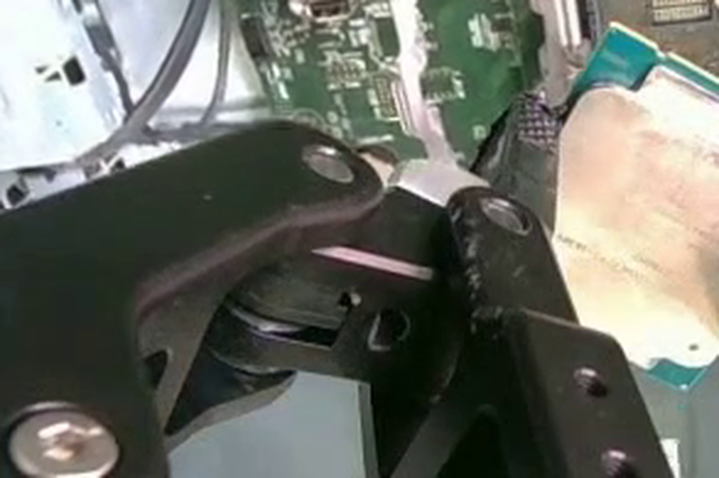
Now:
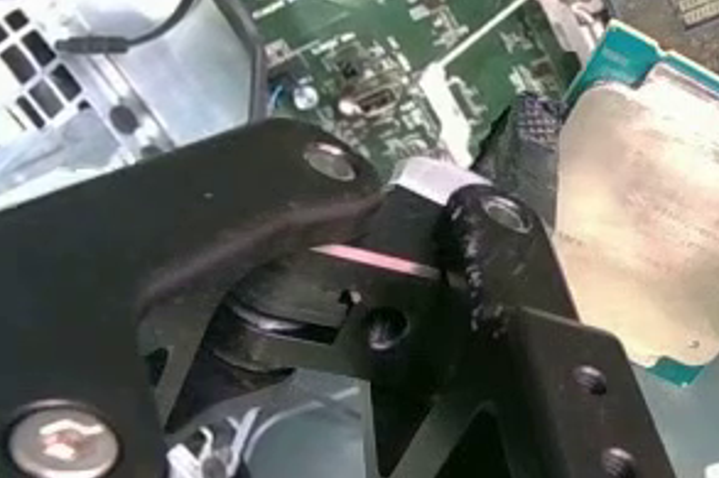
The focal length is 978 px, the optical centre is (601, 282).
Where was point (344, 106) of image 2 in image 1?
[294, 5]
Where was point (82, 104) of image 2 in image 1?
out of view
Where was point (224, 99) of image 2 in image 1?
out of view
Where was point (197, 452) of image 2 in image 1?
hidden
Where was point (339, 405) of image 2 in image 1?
hidden
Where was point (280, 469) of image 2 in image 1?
hidden
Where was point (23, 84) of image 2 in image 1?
out of view
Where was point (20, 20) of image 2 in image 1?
out of view
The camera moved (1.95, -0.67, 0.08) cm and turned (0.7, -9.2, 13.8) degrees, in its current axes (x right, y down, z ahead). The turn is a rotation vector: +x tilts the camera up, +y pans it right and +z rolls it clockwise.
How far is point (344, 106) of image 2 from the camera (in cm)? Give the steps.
In image 1: (294, 5)
Lens distortion: small
Corrected for the turn = (294, 5) rotated by (-0.7, 9.2, -13.8) degrees = (406, 88)
Shift in x = 406 − 344 = 62 px
Pixels from centre = 406 − 601 = -195 px
Depth = (focal length × move right − pixels from centre × move ahead) / shift = (978 × 1.95 − (-195) × 0.08) / 62 = (1907.1 − (-15.6)) / 62 = 1922.7 / 62 = 31.0 cm
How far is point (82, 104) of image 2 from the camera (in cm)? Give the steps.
In image 1: out of view, so can't triangulate
Depth by eye ≈ 32.7 cm
